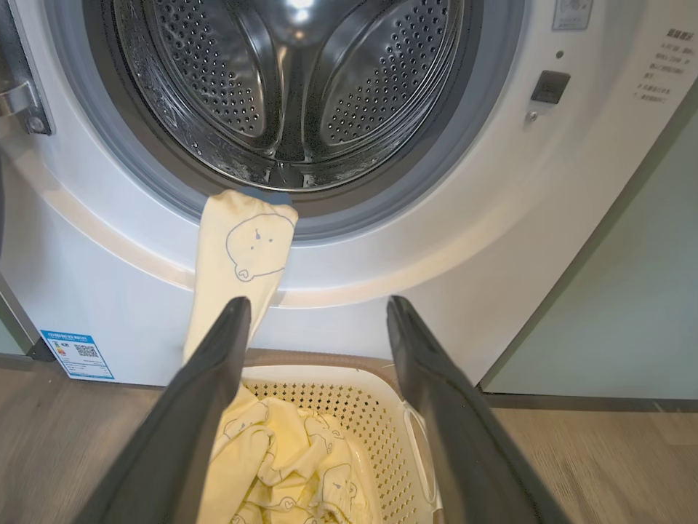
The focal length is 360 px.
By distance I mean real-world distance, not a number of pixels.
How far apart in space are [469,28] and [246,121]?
50.2cm

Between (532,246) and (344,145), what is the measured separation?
45.3cm

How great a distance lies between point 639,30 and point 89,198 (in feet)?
1.535

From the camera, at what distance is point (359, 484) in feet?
1.353

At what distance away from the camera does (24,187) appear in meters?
0.296

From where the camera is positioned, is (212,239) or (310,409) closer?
(212,239)

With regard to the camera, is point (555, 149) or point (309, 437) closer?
point (555, 149)

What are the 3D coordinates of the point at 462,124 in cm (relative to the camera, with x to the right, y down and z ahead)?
(9.4, -11.3, 30.0)

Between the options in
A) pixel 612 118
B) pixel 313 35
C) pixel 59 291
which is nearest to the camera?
pixel 612 118

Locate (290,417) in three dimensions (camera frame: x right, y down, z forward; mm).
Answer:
(-74, 201, 445)

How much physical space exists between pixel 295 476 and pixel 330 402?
0.108 m

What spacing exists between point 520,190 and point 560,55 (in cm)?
10.8

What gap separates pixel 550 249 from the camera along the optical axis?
368 mm

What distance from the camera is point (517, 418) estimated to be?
0.623 meters

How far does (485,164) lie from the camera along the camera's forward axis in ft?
1.070

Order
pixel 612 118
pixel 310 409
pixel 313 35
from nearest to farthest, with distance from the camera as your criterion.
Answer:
pixel 612 118 → pixel 310 409 → pixel 313 35

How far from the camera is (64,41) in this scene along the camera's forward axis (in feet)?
0.804

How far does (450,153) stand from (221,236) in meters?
0.225

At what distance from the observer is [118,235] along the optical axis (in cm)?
35.0

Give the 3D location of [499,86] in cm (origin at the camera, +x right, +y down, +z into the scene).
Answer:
(11.7, -13.7, 28.6)

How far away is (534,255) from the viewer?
371 millimetres

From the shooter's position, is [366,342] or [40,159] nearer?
[40,159]

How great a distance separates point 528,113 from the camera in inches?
11.74
